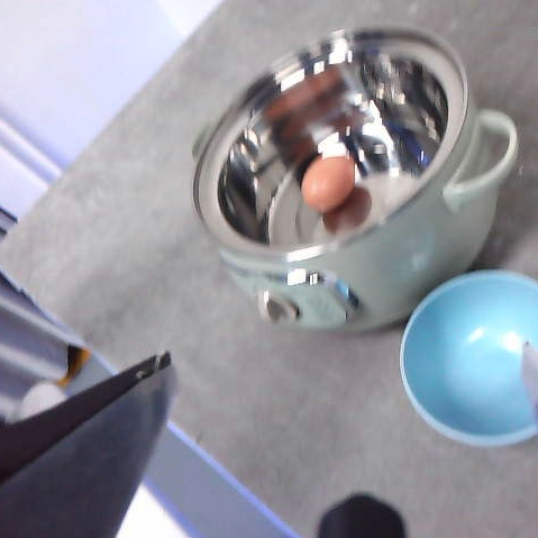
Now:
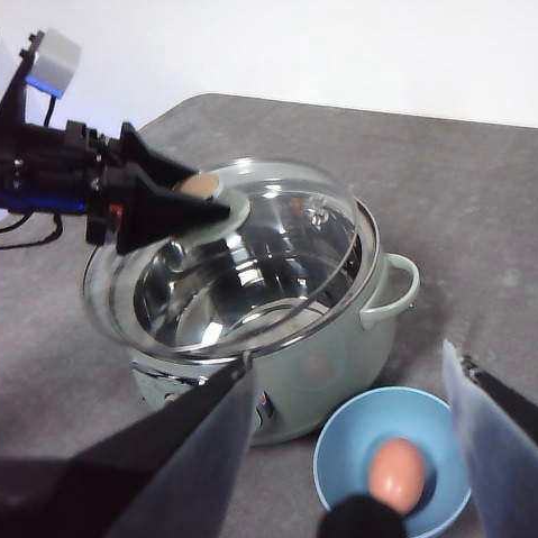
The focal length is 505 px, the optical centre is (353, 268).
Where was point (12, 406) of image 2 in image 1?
[145, 292]
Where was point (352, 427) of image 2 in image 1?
[442, 319]
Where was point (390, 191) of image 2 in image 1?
[500, 24]
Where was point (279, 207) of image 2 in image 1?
[349, 71]
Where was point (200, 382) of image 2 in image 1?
[277, 280]
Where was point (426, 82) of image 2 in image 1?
out of view
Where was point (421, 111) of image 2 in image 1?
out of view
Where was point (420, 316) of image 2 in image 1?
[530, 183]
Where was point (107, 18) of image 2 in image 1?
out of view
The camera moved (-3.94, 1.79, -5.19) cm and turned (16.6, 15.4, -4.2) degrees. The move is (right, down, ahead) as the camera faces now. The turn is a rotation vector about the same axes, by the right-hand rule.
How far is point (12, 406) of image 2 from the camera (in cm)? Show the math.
Match in image 1: (145, 292)
Lens distortion: small
With the camera's turn undone = (145, 292) rotated by (-16.6, -15.4, 4.2) degrees = (-67, 439)
Shift in x = -67 − 12 = -79 px
Pixels from centre = -67 − 353 = -420 px
Depth = (focal length × move right − pixels from centre × move ahead) / shift = (505 × (-3.94) − (-420) × (-5.19)) / (-79) = (-1989.7 − 2179.8) / (-79) = -4169.5 / (-79) = 52.8 cm
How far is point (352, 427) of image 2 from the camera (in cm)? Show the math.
Match in image 1: (442, 319)
Lens distortion: small
With the camera's turn undone = (442, 319) rotated by (-16.6, -15.4, 4.2) degrees = (296, 477)
Shift in x = 296 − 352 = -56 px
Pixels from centre = 296 − 353 = -57 px
Depth = (focal length × move right − pixels from centre × move ahead) / shift = (505 × (-3.94) − (-57) × (-5.19)) / (-56) = (-1989.7 − 295.83) / (-56) = -2285.53 / (-56) = 40.8 cm
